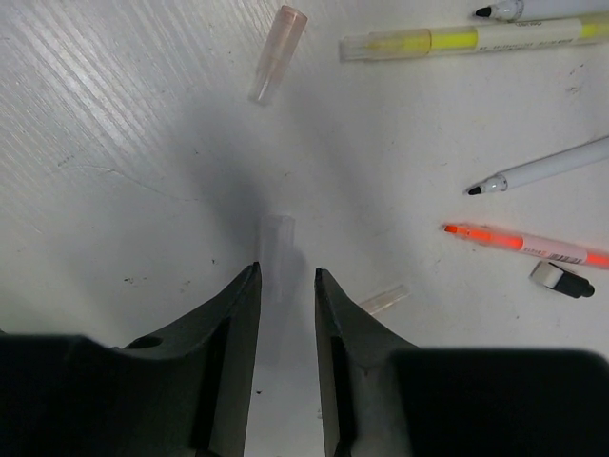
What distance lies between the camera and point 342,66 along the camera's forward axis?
14.4cm

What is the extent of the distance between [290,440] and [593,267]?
21.0cm

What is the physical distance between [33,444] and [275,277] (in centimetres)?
14.5

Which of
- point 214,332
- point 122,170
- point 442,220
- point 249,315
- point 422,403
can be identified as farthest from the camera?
point 442,220

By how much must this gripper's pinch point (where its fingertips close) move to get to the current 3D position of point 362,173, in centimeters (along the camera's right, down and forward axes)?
(3.2, -4.3, 1.5)

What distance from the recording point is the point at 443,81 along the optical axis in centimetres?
15.6

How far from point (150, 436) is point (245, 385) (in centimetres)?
6.5

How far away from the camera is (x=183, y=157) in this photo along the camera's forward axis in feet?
0.472

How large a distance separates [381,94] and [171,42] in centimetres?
8.2

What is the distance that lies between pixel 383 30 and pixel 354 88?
23mm

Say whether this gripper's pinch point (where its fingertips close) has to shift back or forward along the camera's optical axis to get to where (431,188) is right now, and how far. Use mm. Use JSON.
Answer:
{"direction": "forward", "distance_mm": 26}

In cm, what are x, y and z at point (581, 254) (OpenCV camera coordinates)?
(15.6, 1.3, 20.7)

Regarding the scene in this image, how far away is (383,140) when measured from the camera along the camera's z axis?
16.0cm

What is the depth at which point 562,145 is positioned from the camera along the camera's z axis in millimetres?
183

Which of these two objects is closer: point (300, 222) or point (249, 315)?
point (249, 315)

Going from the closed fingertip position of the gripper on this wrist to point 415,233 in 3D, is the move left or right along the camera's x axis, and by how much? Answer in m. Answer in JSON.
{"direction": "right", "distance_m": 0.061}

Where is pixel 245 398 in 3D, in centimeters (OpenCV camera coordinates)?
(-1.7, 5.0, 11.2)

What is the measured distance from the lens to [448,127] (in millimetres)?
165

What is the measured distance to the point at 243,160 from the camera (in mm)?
150

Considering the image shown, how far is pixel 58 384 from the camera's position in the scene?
0.033 meters

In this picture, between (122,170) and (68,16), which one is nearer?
(68,16)

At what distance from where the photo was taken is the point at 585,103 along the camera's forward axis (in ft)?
0.580

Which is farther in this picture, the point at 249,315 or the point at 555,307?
the point at 555,307

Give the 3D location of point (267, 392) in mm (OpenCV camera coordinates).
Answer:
(-19, 88, 202)

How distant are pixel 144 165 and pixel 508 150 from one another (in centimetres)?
16.3

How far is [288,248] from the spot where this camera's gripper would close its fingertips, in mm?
23

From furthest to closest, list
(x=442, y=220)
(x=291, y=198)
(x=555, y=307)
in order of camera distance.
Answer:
(x=555, y=307)
(x=442, y=220)
(x=291, y=198)
